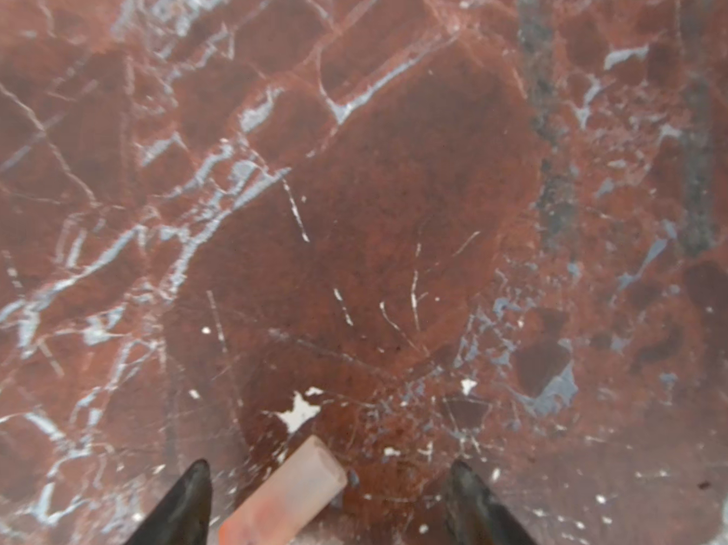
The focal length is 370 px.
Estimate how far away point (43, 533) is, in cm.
11.3
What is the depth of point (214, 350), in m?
0.115
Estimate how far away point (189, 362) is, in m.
0.115
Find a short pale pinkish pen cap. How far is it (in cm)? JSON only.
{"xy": [296, 492], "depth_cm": 10.3}
